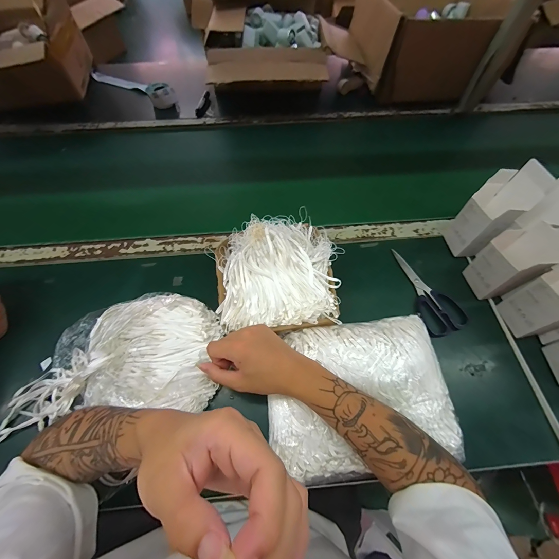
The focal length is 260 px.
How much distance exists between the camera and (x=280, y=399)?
370 mm

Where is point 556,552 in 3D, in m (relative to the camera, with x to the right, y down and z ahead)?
(0.878, 0.865, 0.829)

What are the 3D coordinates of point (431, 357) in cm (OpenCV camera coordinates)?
(24.0, 12.4, 41.2)

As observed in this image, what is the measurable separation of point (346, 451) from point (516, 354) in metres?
0.337

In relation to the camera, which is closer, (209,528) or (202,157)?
(209,528)

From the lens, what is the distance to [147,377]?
0.398m

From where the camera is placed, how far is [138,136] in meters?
0.725

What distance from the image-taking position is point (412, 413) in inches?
14.59

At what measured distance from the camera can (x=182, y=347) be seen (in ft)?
1.414

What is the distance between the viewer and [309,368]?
1.127ft

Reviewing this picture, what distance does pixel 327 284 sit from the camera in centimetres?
44.5

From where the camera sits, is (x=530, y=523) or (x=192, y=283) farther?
(x=530, y=523)

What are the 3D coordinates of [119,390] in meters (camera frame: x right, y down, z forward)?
(-0.232, 0.160, 0.378)

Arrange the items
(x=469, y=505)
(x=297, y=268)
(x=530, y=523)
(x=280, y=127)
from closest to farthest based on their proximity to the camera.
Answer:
(x=469, y=505)
(x=297, y=268)
(x=280, y=127)
(x=530, y=523)

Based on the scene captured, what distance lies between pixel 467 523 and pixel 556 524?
1.119 m

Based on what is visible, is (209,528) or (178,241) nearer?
(209,528)

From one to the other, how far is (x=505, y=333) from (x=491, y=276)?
105mm

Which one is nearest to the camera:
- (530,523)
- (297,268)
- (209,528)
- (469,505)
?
(209,528)

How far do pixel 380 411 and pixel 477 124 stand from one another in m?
0.869

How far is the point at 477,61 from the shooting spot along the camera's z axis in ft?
2.379

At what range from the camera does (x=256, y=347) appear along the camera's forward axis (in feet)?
1.073

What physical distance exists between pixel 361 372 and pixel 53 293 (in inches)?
22.44

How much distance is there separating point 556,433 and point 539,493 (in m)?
0.893
